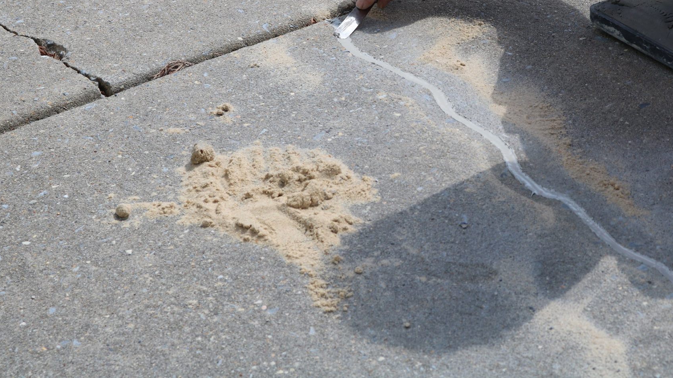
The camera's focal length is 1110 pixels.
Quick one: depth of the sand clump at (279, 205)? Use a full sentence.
The range from the camera to the sand clump at (279, 205) is 96.1 cm.
